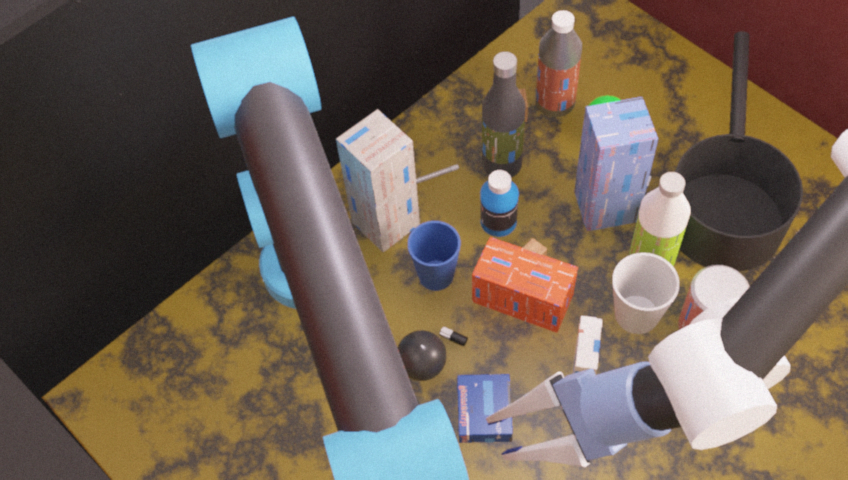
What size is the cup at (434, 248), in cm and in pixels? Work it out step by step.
Actual size ≈ 9.7 cm
Endpoints: (434, 221), (434, 290)
Size in pixels = 290 - 221 = 69 px
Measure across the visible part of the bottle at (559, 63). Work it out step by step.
Actual size ≈ 5.9 cm
Endpoints: (538, 62), (579, 65)
Size in pixels = √((579 - 538)² + (65 - 62)²) = 41 px
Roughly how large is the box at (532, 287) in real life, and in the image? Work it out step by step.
Actual size ≈ 13.0 cm
Endpoints: (476, 267), (569, 300)
Size in pixels = √((569 - 476)² + (300 - 267)²) = 99 px
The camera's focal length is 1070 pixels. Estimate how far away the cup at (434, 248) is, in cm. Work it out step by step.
Distance = focal length × actual size / size in pixels = 1070 × 9.7 / 69 = 150.4 cm
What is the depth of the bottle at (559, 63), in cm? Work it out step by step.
Distance = focal length × actual size / size in pixels = 1070 × 5.9 / 41 = 154.0 cm
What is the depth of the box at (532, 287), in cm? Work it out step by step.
Distance = focal length × actual size / size in pixels = 1070 × 13.0 / 99 = 140.5 cm
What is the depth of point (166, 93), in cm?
145.7
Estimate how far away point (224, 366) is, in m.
1.440
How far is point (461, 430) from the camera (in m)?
1.347
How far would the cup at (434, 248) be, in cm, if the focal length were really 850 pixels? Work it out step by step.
Distance = focal length × actual size / size in pixels = 850 × 9.7 / 69 = 119.5 cm
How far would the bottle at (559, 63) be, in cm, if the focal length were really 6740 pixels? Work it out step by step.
Distance = focal length × actual size / size in pixels = 6740 × 5.9 / 41 = 969.9 cm
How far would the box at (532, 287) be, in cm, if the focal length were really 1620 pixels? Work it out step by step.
Distance = focal length × actual size / size in pixels = 1620 × 13.0 / 99 = 212.7 cm
